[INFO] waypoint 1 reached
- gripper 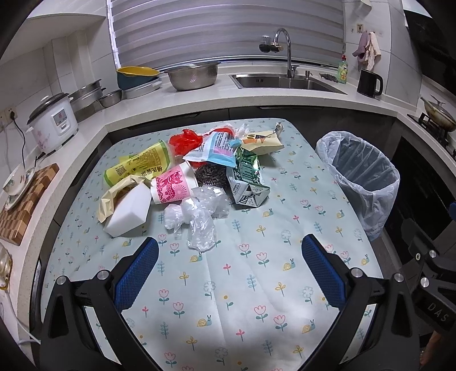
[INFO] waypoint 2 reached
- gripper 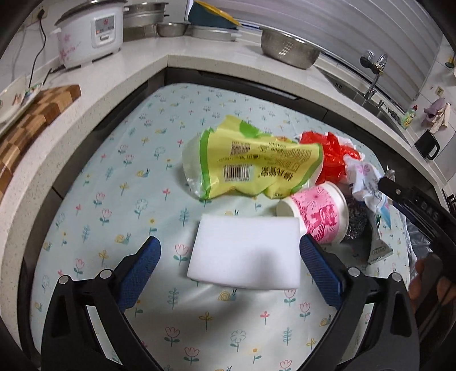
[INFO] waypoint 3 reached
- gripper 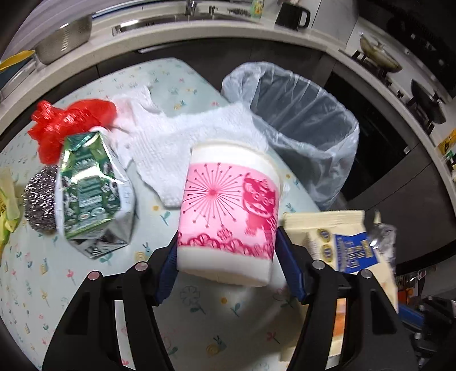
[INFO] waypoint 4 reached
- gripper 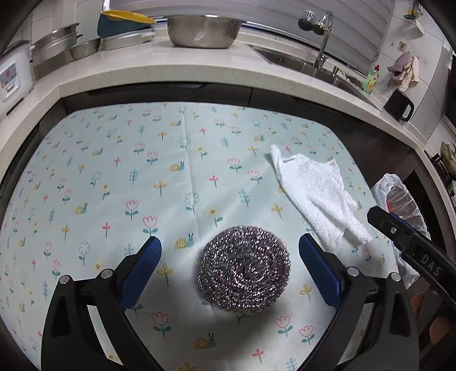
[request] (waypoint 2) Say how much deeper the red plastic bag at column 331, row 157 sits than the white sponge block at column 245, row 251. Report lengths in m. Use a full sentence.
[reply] Measured from the camera, the red plastic bag at column 331, row 157 sits behind the white sponge block at column 245, row 251 by 0.090 m.
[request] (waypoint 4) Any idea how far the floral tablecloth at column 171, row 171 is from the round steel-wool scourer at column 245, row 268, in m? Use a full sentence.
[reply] The round steel-wool scourer at column 245, row 268 lies at a distance from the floral tablecloth at column 171, row 171 of about 0.144 m.
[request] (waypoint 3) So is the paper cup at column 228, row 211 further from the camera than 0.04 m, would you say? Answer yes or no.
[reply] yes
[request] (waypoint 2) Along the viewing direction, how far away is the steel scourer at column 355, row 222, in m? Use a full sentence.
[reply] The estimated depth of the steel scourer at column 355, row 222 from the camera is 0.197 m.
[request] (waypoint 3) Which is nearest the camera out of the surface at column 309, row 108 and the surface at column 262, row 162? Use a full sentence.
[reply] Between the surface at column 309, row 108 and the surface at column 262, row 162, the one that comes first in depth is the surface at column 262, row 162.
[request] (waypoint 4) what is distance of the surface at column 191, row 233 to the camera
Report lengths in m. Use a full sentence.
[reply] The distance from the camera to the surface at column 191, row 233 is 0.163 m.
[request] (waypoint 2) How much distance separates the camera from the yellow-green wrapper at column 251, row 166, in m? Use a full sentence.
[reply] Looking through the camera, the yellow-green wrapper at column 251, row 166 is about 0.211 m away.
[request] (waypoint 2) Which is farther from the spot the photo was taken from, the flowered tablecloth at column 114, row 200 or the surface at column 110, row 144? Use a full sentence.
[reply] As for the flowered tablecloth at column 114, row 200 and the surface at column 110, row 144, the farther away is the surface at column 110, row 144.
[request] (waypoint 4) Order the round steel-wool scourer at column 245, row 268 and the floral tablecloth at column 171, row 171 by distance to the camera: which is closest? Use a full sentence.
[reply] Measured from the camera, the closer of the round steel-wool scourer at column 245, row 268 and the floral tablecloth at column 171, row 171 is the round steel-wool scourer.
